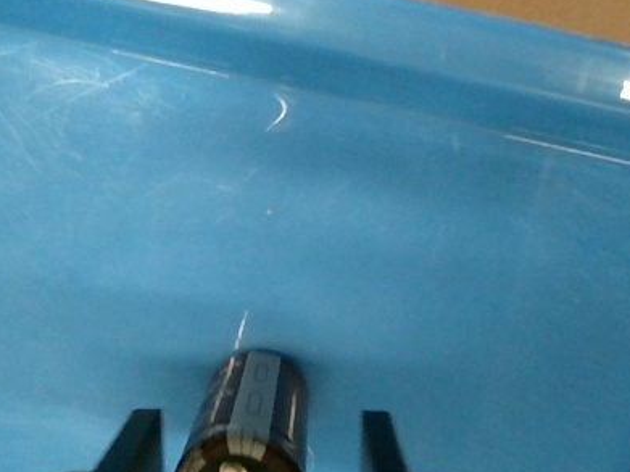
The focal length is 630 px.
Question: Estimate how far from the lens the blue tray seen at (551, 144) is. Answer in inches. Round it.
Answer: 7

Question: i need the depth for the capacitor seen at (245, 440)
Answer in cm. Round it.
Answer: 14

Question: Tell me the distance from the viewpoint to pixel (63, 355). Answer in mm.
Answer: 182

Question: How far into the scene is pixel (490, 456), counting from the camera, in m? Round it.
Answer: 0.19

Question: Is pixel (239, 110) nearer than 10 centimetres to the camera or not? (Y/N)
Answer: N

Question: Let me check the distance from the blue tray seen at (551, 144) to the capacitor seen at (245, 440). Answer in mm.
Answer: 108

